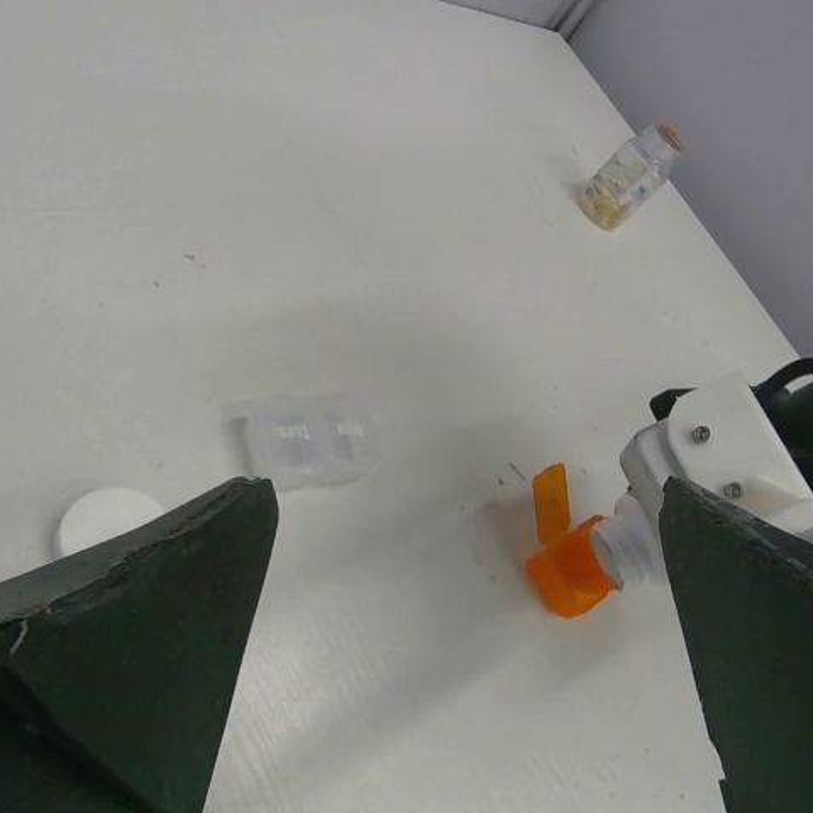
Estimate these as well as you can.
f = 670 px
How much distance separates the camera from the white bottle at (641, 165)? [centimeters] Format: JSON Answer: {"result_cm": 57.7}
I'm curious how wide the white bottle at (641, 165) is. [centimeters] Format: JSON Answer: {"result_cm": 4.8}
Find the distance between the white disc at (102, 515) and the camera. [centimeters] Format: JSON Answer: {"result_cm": 26.0}
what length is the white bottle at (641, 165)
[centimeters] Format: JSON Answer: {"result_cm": 10.3}
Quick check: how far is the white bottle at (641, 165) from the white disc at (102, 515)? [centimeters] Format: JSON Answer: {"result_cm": 50.5}
